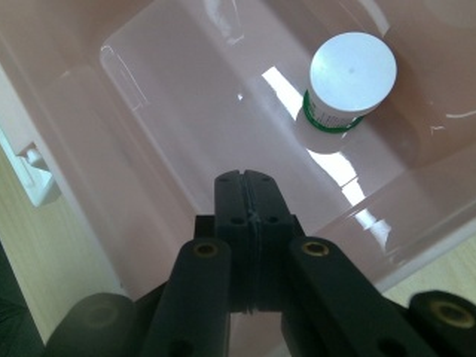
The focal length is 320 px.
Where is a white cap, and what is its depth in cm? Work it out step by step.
Location: (353, 64)
Edge pixels: (310, 75), (394, 75)
Size in pixels = 394 - 310 = 84 px
True size ≈ 3.9 cm
Depth = focal length × true size / size in pixels = 320 × 3.9 / 84 = 14.9 cm
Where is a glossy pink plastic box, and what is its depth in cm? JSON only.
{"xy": [148, 89], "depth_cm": 23.6}
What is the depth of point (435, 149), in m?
0.190
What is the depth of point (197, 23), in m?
0.235
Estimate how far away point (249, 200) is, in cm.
9.7
